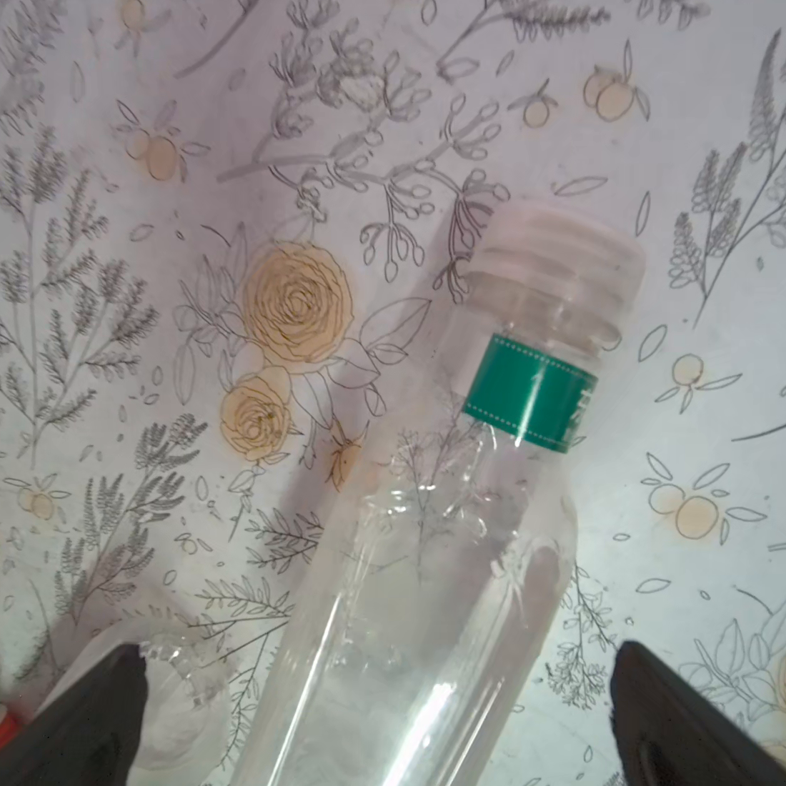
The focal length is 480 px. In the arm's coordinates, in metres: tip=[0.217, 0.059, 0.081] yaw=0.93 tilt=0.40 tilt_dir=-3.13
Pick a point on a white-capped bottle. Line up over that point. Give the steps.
White-capped bottle: at (442, 565)
Where the gripper would land: (391, 626)
Error right in the picture ≈ 0.011 m
Error up in the picture ≈ 0.013 m
Picture right, in the arm's axes = (cos(yaw), sin(yaw)) = (cos(0.93), sin(0.93)) = (0.598, 0.802)
Picture up, in the arm's axes = (-sin(yaw), cos(yaw)) = (-0.802, 0.598)
Move = error right × picture right + error up × picture up = 0.011 × (0.598, 0.802) + 0.013 × (-0.802, 0.598) = (-0.004, 0.017) m
Goal = tip + move = (0.217, 0.059) + (-0.004, 0.017) = (0.213, 0.076) m
Length of the move = √((-0.004)² + 0.017²) = 0.017 m
Lined up before moving (within 0.02 m)? 0.017 < 0.02, so yes
